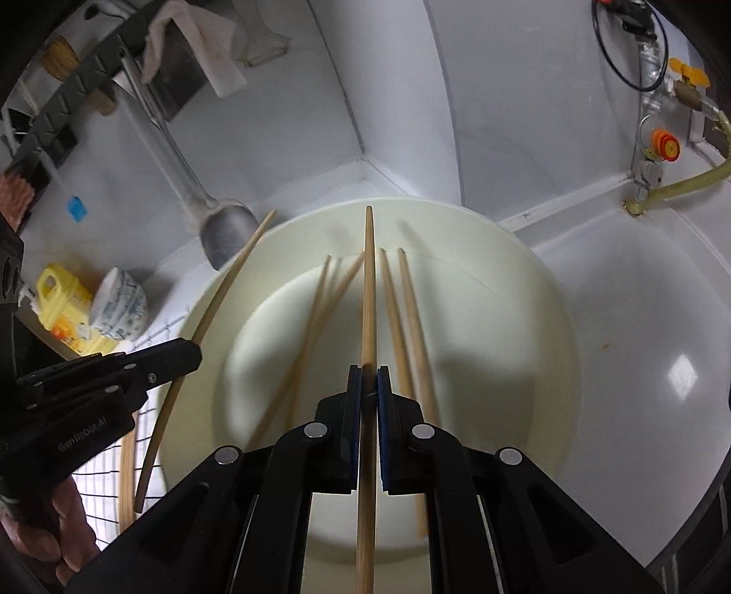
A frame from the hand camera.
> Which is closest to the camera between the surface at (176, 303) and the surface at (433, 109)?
It's the surface at (433, 109).
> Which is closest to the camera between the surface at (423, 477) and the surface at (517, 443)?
It's the surface at (423, 477).
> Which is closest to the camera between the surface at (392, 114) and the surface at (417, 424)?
It's the surface at (417, 424).
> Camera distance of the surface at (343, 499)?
I'd estimate 152 millimeters.
